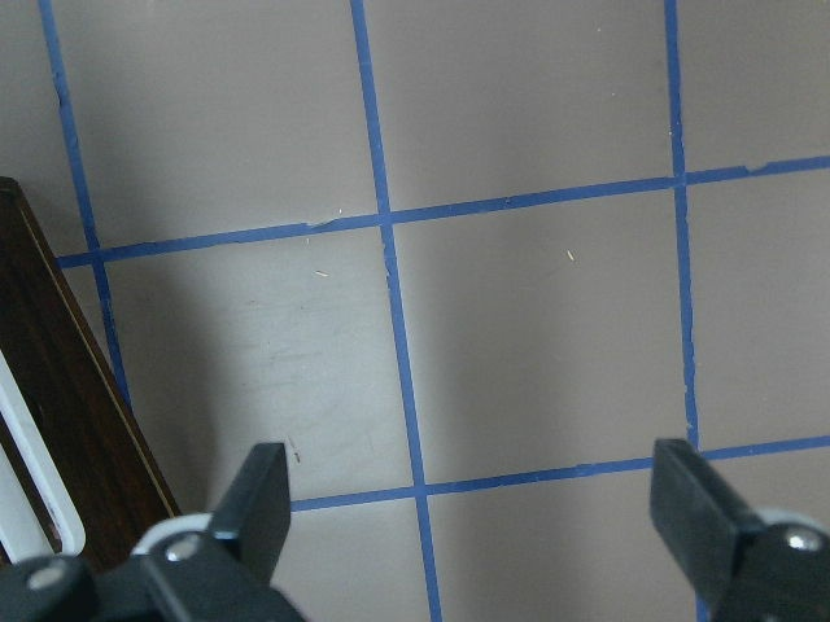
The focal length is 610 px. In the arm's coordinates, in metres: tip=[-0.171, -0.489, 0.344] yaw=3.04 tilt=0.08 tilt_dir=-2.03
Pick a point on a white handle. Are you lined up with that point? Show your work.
White handle: at (18, 537)
Going straight down, the gripper lands at: (438, 299)
Offset right in the picture ≈ -0.237 m
Offset up in the picture ≈ -0.107 m
Picture right, in the arm's axes = (cos(yaw), sin(yaw)) = (cos(3.04), sin(3.04)) = (-0.995, 0.101)
Picture up, in the arm's axes = (-sin(yaw), cos(yaw)) = (-0.101, -0.995)
Move = offset right * picture right + offset up * picture up = -0.237 * (-0.995, 0.101) + (-0.107) * (-0.101, -0.995) = (0.247, 0.083) m
New position = tip + move = (-0.171, -0.489) + (0.247, 0.083) = (0.076, -0.406) m
Length of the move = sqrt(0.247^2 + 0.083^2) = 0.261 m
Lined up (within 0.02 m)? 0.261 >= 0.02, so no
